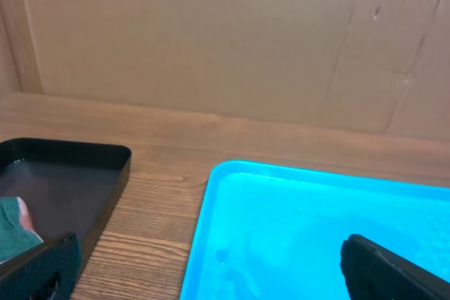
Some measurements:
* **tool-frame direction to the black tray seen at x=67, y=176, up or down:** down
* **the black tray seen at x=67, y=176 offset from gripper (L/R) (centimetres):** 20.3 left
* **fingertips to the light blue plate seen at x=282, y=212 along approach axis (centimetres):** 21.1
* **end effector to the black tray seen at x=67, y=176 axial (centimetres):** 25.3
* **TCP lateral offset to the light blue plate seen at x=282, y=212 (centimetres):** 9.2 right
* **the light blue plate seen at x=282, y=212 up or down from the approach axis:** down
